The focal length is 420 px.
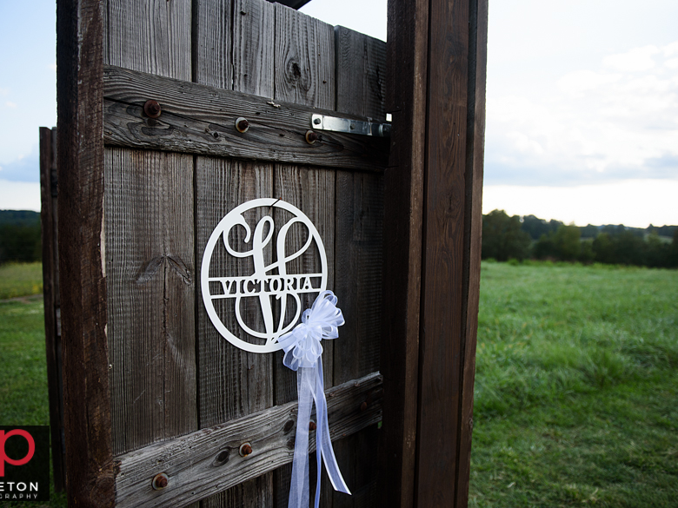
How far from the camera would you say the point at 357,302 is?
5.16 feet

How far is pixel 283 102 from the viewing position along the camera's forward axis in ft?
4.30

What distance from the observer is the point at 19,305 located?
26.3ft

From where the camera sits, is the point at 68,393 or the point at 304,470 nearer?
the point at 68,393

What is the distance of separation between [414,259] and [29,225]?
12524 mm

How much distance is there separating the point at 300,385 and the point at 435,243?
674 mm

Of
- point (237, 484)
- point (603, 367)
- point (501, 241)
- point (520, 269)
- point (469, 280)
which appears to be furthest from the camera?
point (501, 241)

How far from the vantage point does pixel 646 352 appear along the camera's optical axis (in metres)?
5.47

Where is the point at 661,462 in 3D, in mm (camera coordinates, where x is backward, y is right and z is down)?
(-3090, 2399, 1553)

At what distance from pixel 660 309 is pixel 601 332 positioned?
3.07m

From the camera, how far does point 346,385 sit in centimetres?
154

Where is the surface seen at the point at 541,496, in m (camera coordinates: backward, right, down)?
(-2.74, 1.33, 1.59)

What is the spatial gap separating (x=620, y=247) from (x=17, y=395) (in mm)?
20358

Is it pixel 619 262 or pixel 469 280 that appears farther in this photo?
pixel 619 262

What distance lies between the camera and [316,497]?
142cm

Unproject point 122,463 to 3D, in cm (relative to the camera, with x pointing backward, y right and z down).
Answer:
(-105, -54, 52)

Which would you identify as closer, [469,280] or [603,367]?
[469,280]

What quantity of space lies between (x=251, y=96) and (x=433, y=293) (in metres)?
0.89

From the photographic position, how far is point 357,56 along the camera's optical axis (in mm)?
1531

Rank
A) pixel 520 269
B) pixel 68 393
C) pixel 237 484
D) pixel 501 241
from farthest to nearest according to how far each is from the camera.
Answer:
1. pixel 501 241
2. pixel 520 269
3. pixel 237 484
4. pixel 68 393

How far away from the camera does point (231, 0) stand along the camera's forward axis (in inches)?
47.9

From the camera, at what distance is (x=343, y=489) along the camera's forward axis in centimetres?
142

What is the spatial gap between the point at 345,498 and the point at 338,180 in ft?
3.92
